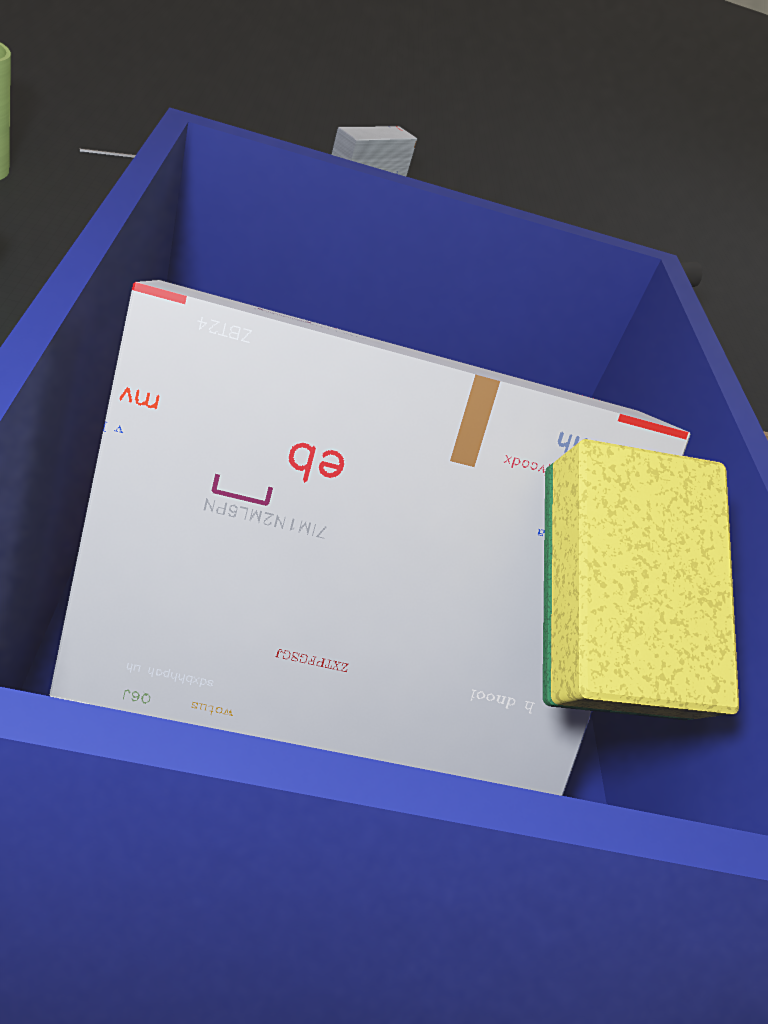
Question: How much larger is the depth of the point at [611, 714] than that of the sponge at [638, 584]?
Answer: ~5.9 in

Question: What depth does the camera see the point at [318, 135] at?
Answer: ~40.2 in

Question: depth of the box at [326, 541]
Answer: ~13.6 in

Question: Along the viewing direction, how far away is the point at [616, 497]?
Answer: ~12.3 in

